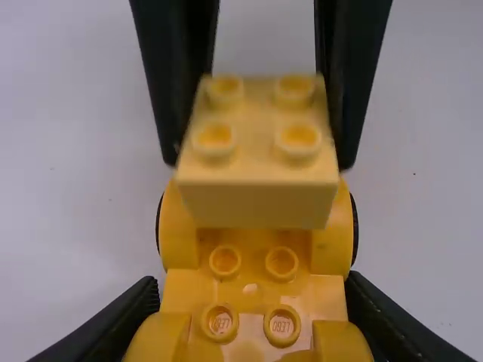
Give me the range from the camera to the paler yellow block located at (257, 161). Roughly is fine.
2 in.
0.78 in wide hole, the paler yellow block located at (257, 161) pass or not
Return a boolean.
False
